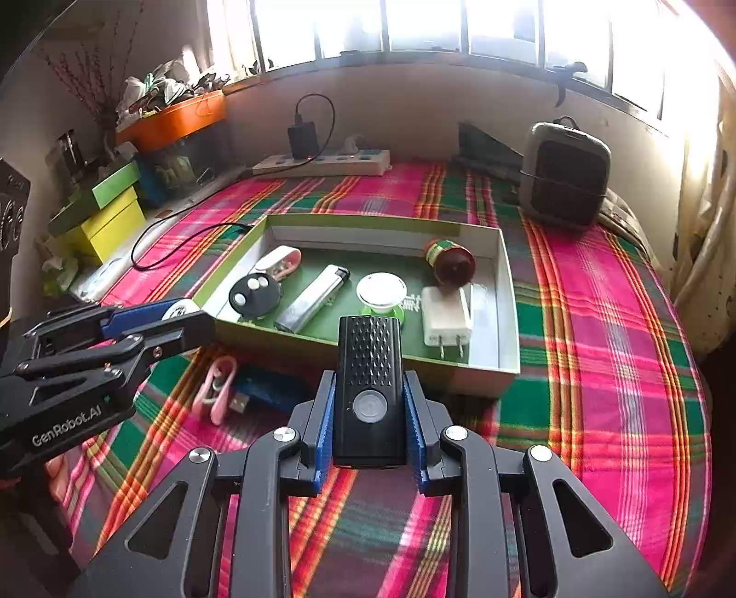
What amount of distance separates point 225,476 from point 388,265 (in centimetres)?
22.2

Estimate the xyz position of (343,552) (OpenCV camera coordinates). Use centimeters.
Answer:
(-1.2, 13.0, 10.9)

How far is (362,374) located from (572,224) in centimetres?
33.9

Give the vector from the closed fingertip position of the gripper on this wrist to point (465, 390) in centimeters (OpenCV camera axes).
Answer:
(6.0, 1.4, 3.4)

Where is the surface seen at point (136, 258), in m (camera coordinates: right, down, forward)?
(-0.370, -0.082, 0.340)

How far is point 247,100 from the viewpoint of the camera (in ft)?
1.520

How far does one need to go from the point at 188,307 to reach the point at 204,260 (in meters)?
0.208

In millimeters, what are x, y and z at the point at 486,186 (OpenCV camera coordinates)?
(185, -188, 380)

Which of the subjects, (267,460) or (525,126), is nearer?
(267,460)

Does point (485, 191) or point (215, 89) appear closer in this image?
point (485, 191)

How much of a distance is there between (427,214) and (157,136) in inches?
21.58

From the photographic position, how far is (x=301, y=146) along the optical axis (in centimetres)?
43.6

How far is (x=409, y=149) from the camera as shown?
1.541 ft

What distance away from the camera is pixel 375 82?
1.284ft

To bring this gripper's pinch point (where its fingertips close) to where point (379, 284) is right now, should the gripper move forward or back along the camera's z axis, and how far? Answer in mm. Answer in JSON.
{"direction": "forward", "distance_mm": 65}

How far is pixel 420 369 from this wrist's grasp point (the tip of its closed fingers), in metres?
0.040

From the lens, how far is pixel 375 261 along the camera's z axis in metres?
0.261

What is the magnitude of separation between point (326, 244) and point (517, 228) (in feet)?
0.737

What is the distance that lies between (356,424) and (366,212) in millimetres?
284

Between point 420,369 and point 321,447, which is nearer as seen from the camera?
point 321,447

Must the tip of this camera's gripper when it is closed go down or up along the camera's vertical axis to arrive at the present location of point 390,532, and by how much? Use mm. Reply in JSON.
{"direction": "down", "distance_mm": 83}

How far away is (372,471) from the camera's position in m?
0.142

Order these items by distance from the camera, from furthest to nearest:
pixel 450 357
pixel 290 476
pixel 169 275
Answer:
pixel 169 275 > pixel 450 357 > pixel 290 476

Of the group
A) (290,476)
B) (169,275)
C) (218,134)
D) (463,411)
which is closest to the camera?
(290,476)

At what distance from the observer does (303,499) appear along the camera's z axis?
0.131m

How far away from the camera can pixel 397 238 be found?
262mm

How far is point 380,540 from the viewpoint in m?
0.113
